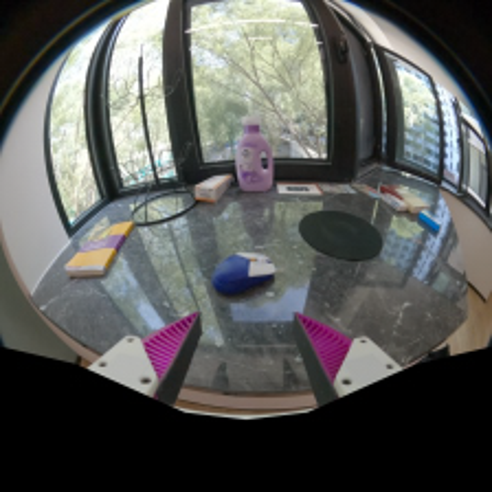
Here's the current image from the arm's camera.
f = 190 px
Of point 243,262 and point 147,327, point 243,262 is higher.
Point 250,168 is 9.0 centimeters above the countertop.
